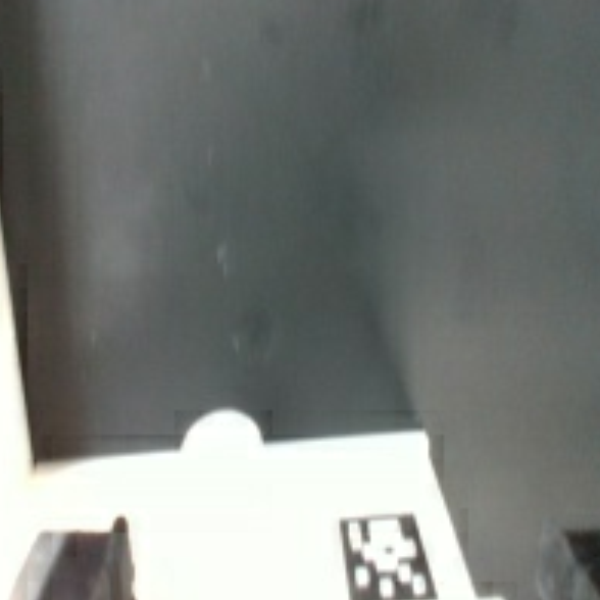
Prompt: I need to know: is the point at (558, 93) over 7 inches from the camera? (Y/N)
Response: N

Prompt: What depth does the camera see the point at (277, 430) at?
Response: Seen from the camera, the point at (277, 430) lies at a depth of 5.7 inches.

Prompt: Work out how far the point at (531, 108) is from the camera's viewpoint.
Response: The point at (531, 108) sits 5.2 inches from the camera.

